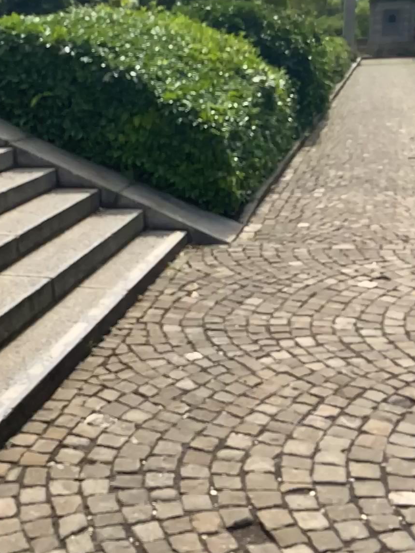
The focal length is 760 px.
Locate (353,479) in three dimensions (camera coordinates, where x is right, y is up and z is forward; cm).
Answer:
(50, -70, 264)

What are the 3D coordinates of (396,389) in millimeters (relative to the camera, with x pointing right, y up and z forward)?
(820, -491, 3340)

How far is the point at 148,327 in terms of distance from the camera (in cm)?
407

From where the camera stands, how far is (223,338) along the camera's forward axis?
3939 mm

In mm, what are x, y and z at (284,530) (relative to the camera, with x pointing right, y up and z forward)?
(240, -788, 2358)

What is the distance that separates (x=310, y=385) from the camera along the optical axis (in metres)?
3.40

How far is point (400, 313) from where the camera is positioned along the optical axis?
167 inches

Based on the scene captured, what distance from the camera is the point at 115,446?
2837 millimetres

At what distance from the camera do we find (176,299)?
4535mm

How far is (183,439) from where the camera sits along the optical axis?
2.91 meters

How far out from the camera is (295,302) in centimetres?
448

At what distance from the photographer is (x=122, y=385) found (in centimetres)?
337
